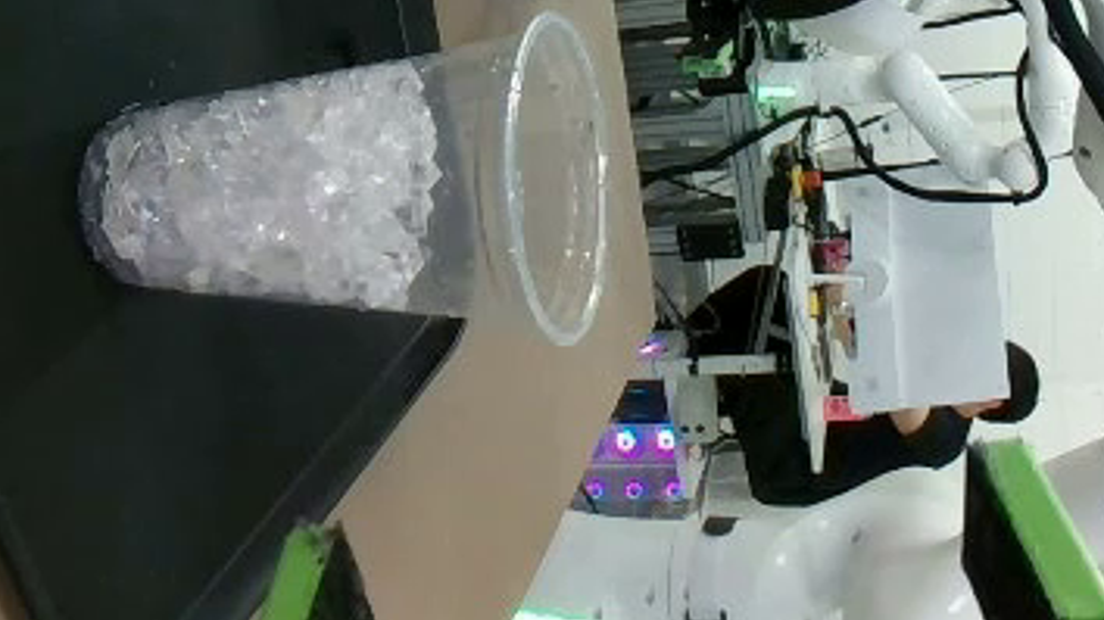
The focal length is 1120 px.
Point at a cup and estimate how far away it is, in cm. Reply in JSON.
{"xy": [419, 185], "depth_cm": 28.5}
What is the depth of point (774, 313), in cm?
289.0
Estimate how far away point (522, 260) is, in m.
0.285
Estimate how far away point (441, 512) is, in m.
0.572
